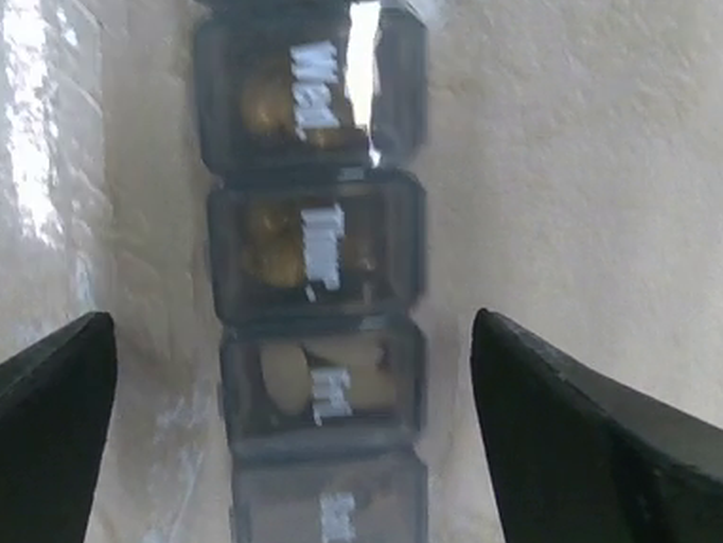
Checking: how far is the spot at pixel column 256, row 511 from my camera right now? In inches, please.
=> Approximately 5.9 inches.
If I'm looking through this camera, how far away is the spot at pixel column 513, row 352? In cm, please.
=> Approximately 12.7 centimetres.
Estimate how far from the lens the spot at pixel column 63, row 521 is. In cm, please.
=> Approximately 11.5 centimetres.
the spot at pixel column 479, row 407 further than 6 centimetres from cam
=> Yes.
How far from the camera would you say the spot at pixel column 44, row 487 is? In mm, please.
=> Approximately 106 millimetres.
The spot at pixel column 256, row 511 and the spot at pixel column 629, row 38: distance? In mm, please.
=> Approximately 121 millimetres.
